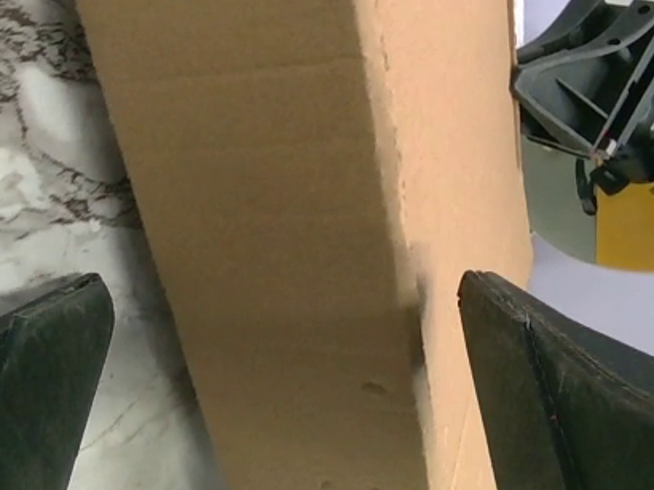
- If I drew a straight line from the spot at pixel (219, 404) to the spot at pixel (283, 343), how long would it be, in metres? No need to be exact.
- about 0.03 m
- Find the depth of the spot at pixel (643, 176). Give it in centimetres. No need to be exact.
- about 44 cm
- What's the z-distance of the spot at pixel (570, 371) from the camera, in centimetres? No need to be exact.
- about 9 cm
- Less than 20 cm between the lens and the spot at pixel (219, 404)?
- yes
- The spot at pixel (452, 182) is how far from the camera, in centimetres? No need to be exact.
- about 19 cm
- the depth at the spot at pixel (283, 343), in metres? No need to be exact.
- about 0.15 m
